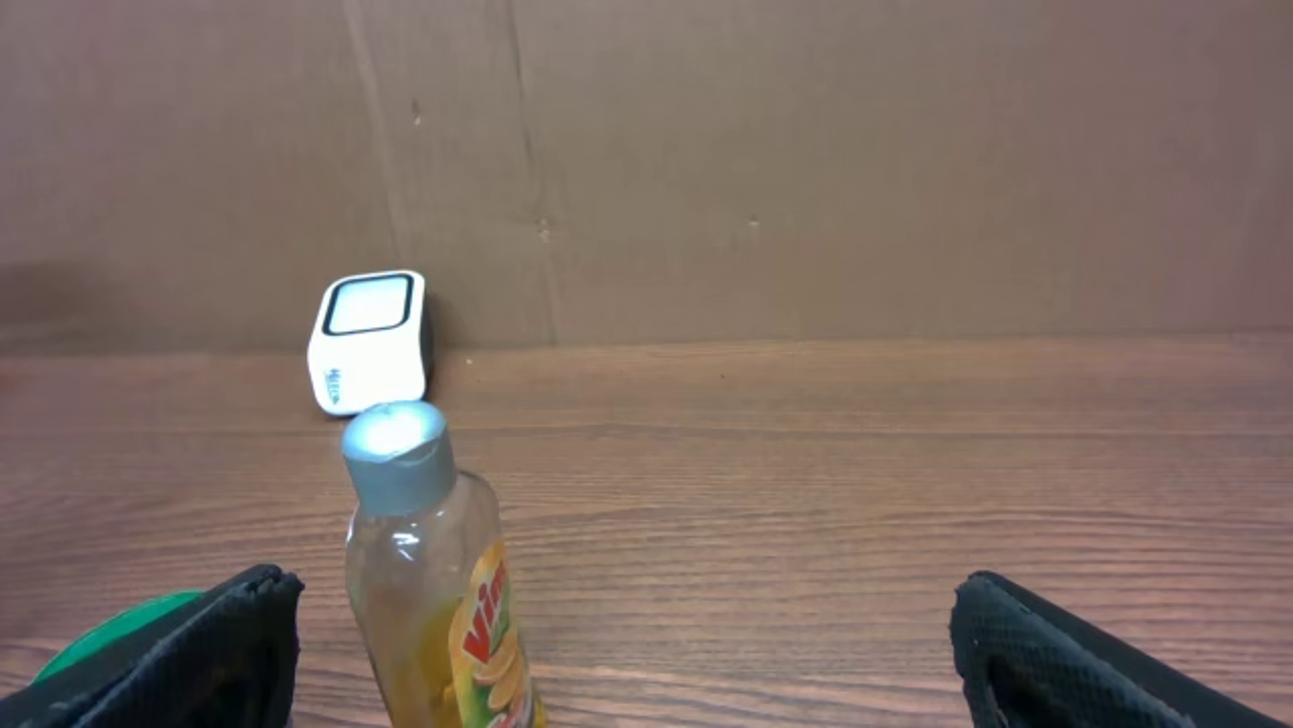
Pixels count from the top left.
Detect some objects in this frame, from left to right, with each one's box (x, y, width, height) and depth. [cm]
1. white digital device: [307, 271, 123, 146]; 53.2 cm
2. clear plastic bottle: [341, 402, 204, 326]; 20.2 cm

